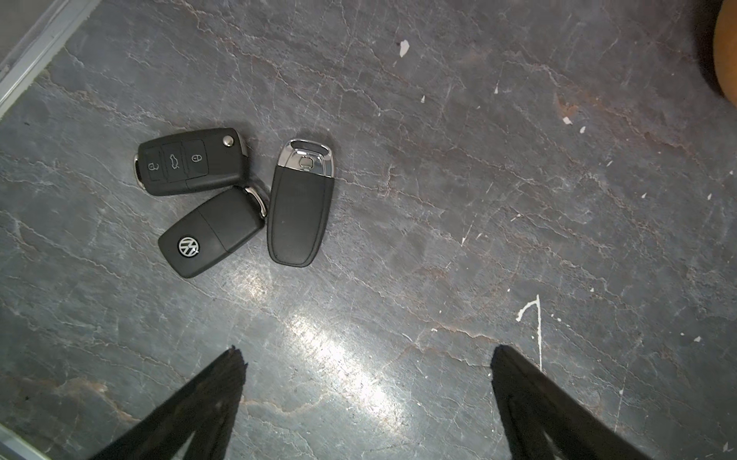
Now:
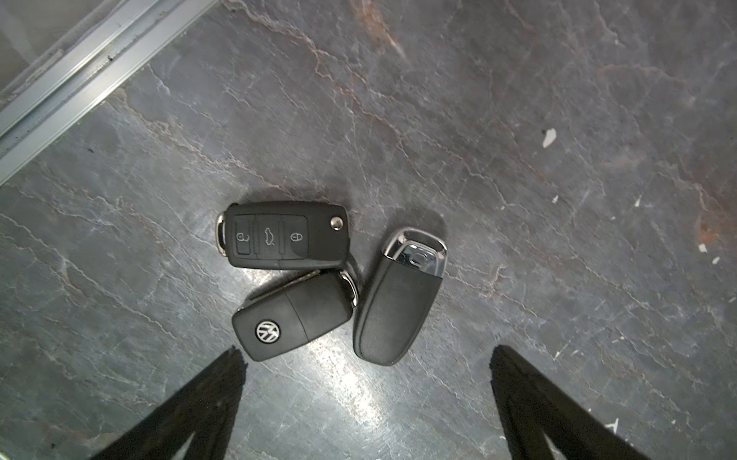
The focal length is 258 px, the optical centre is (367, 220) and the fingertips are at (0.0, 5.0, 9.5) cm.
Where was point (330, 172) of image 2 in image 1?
[225, 108]
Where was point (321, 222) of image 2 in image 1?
[215, 142]
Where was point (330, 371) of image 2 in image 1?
[261, 288]
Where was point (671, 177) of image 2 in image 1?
[519, 63]
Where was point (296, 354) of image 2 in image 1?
[227, 275]
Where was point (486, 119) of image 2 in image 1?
[346, 41]
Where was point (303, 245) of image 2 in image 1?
[203, 164]
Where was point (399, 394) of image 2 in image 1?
[328, 301]
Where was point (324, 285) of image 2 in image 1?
[230, 199]
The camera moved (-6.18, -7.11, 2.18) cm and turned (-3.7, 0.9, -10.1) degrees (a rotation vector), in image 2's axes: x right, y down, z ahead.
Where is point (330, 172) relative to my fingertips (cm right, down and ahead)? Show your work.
Match in image 1: (225, 108)
Lens distortion: small
With the camera's turn undone = (225, 108) rotated by (3.7, -0.9, 10.1) degrees = (239, 62)
Shift in y = 62 − 172 = -110 px
Pixels from centre = 62 − 220 = -158 px
Depth = (focal length × move down − pixels from centre × move ahead) / shift = (258 × (-7.11) − (-158) × 2.18) / (-110) = (-1834.38 − (-344.44)) / (-110) = -1489.94 / (-110) = 13.5 cm
Right of the camera = (x − centre x) × depth / focal length = (330 − 367) × 13.5 / 258 = -1.9 cm
Down from the camera = (y − centre y) × depth / focal length = (172 − 220) × 13.5 / 258 = -2.5 cm
From the fingertips = (right, down, depth) − fingertips = (-1.9, -2.5, 13.5) − (0.0, 5.0, 9.5) = (-1.9, -7.5, 4.0) cm
Between the fingers? no
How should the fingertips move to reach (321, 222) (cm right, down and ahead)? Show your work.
Match in image 1: (215, 142)
Lens distortion: small
With the camera's turn undone = (215, 142) rotated by (3.7, -0.9, 10.1) degrees = (224, 96)
Shift in y = 96 − 222 = -126 px
Pixels from centre = 96 − 220 = -124 px
Depth = (focal length × move down − pixels from centre × move ahead) / shift = (258 × (-7.11) − (-124) × 2.18) / (-126) = (-1834.38 − (-270.32)) / (-126) = -1564.06 / (-126) = 12.4 cm
Right of the camera = (x − centre x) × depth / focal length = (321 − 367) × 12.4 / 258 = -2.2 cm
Down from the camera = (y − centre y) × depth / focal length = (222 − 220) × 12.4 / 258 = 0.1 cm
From the fingertips = (right, down, depth) − fingertips = (-2.2, 0.1, 12.4) − (0.0, 5.0, 9.5) = (-2.2, -4.9, 2.9) cm
Between the fingers? no
